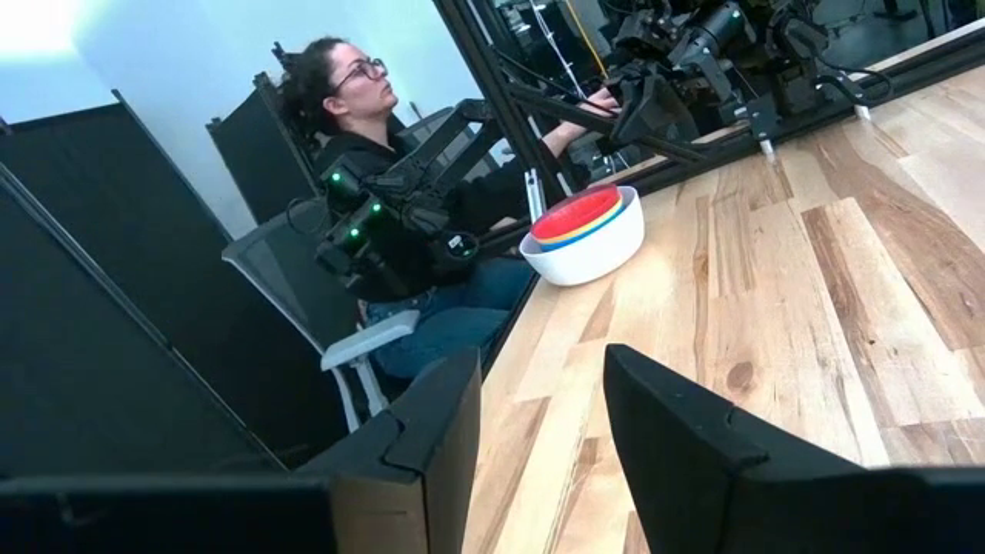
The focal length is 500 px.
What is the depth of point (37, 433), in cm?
133.4
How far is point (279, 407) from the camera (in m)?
1.87
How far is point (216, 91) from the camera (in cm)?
286.9
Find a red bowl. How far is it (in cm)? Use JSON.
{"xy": [596, 202], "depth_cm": 64.4}
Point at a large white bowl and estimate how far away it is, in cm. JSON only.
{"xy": [582, 260], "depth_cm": 57.6}
